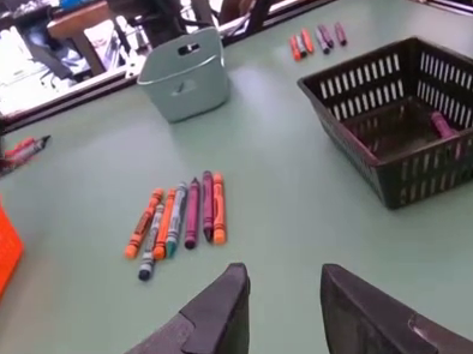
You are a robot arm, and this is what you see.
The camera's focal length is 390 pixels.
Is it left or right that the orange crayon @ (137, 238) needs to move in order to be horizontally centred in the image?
Right
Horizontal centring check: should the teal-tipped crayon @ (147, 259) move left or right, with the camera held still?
Right
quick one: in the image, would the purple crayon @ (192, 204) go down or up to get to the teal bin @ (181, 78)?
Up
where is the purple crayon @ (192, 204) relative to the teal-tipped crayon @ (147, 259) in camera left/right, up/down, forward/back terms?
Right: 29 millimeters, up: 43 millimeters and forward: 36 millimeters
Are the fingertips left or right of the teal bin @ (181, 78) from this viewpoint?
Right
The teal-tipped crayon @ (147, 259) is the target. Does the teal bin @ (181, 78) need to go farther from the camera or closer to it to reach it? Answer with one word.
Closer
